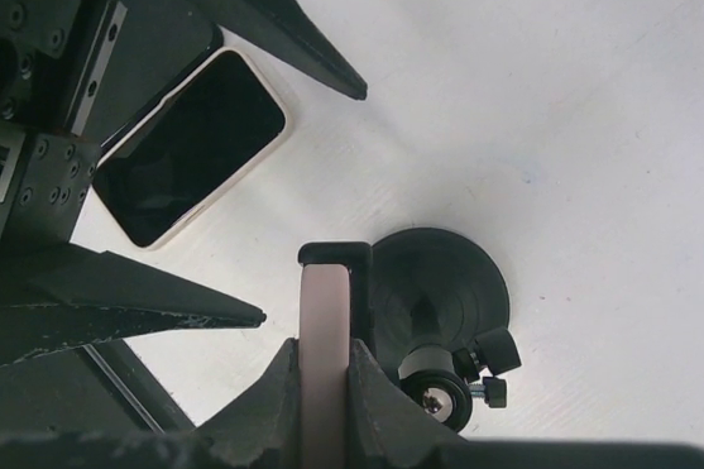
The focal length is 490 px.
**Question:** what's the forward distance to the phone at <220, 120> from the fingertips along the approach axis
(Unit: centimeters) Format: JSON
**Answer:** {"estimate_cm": 22.4}

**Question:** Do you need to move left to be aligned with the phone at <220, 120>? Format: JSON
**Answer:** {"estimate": true}

